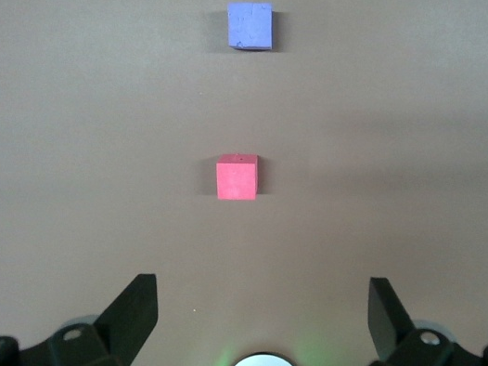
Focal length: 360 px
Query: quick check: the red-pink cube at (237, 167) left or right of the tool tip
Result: left
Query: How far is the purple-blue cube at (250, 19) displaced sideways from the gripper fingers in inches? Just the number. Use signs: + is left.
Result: 1.6
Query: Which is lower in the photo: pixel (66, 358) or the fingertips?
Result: pixel (66, 358)
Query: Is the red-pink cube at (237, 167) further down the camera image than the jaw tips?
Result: no
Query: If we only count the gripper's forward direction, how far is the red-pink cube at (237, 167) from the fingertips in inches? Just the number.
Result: 15.5
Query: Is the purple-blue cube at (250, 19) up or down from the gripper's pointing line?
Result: up
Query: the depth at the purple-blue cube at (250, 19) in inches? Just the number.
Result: 19.9
